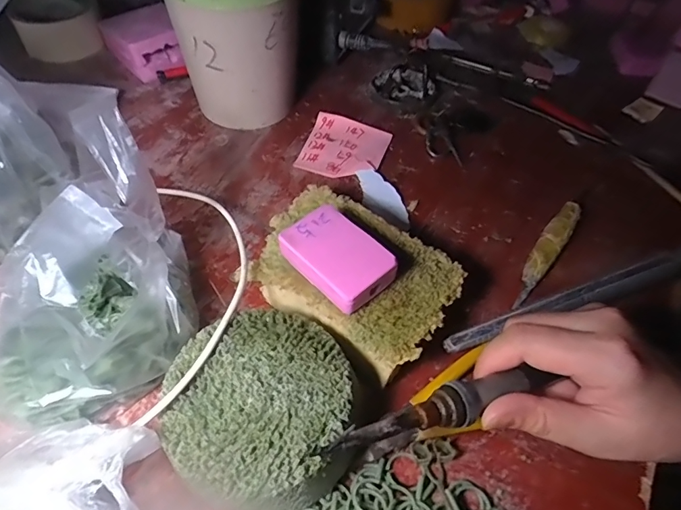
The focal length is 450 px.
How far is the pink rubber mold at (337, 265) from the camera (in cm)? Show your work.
Opposite edges: (298, 220), (379, 293)
Physical size ≈ 6.9 cm
Size in the image = √((379 − 298)² + (293 − 220)²) = 109 px
Distance from the camera = focal length × physical size ÷ size in the image = 450 × 6.9 ÷ 109 = 28.5 cm
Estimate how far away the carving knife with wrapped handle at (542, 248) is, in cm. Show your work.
Opposite edges: (580, 205), (511, 308)
Physical size ≈ 9.8 cm
Size in the image = √((580 − 511)² + (308 − 205)²) = 124 px
Distance from the camera = focal length × physical size ÷ size in the image = 450 × 9.8 ÷ 124 = 35.6 cm
